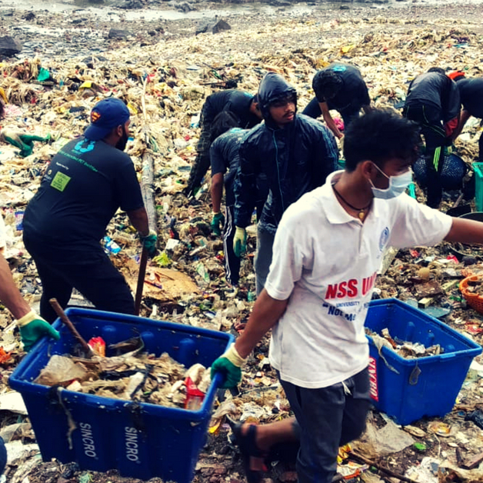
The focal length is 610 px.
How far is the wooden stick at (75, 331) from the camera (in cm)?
281.1
